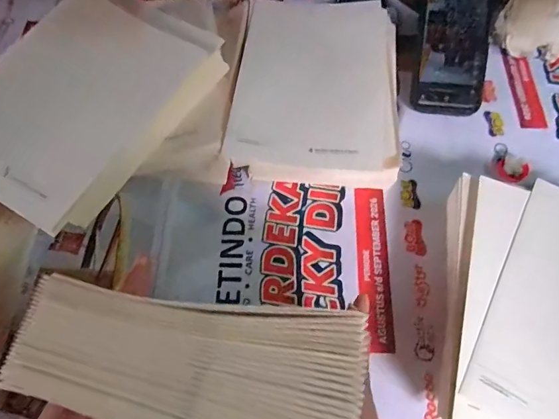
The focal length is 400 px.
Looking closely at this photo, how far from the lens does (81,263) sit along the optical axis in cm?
43.3

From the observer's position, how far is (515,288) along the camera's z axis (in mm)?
372

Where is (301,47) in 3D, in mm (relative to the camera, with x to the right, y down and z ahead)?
(26, -183, 453)

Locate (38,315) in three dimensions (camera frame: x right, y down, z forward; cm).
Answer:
(-11.2, 4.9, 19.4)

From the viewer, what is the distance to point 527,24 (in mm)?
430

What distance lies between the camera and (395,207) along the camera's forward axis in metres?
0.438

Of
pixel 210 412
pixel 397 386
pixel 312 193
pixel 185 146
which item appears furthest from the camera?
pixel 312 193

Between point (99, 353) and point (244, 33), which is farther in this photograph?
point (244, 33)

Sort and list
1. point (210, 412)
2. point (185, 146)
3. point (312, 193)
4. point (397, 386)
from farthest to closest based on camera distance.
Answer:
1. point (312, 193)
2. point (185, 146)
3. point (397, 386)
4. point (210, 412)

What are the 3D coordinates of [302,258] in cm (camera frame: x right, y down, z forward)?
(2.5, 5.1, 42.0)

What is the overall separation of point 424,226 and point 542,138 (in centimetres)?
18.8

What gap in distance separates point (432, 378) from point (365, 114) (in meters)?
0.264

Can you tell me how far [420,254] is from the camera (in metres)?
0.416

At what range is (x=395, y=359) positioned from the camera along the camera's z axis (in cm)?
37.8

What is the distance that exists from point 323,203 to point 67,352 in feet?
0.991

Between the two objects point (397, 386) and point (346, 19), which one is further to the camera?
point (346, 19)

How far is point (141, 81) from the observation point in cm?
43.1

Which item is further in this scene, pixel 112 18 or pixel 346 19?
pixel 346 19

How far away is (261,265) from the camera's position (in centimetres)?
42.2

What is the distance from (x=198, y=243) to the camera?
435 mm

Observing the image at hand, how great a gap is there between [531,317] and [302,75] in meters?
0.331

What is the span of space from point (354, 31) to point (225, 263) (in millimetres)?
300

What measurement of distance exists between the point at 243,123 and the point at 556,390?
373 mm
